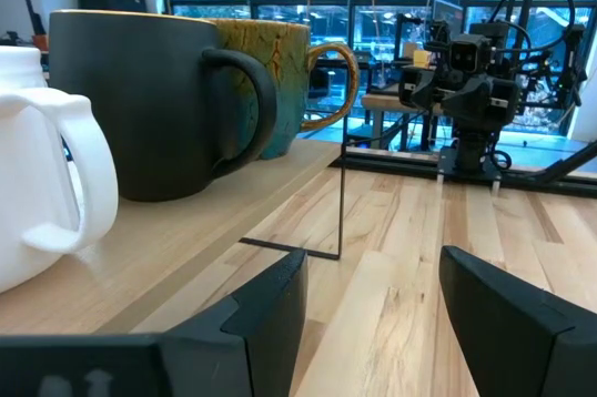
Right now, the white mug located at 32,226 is 0.136 m from the gripper tips.
